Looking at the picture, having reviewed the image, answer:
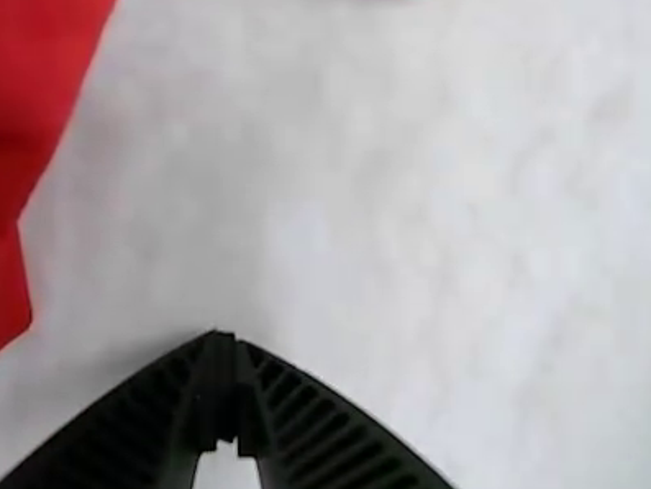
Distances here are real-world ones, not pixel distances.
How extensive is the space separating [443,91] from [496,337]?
41 mm

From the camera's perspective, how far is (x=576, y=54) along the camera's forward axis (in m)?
0.119

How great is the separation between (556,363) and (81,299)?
0.080m

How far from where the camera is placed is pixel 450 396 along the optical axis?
128 millimetres

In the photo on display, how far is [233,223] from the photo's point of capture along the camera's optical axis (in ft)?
0.392

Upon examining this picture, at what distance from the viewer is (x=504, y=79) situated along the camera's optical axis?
0.119 m

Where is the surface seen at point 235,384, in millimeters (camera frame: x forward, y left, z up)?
(114, 14, -22)

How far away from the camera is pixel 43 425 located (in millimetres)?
120

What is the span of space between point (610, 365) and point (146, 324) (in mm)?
78

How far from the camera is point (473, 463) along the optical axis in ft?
0.428

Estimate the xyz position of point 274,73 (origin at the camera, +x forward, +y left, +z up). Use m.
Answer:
(0.116, 0.008, 0.027)

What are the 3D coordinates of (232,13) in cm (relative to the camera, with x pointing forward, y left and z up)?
(11.4, 1.4, 3.5)

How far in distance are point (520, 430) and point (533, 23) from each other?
0.220ft

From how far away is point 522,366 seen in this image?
0.128 meters

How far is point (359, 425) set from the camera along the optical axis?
0.338 feet

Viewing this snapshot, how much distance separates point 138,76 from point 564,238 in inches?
2.88

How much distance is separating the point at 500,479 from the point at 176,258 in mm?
68

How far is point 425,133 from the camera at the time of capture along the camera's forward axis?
0.392 ft
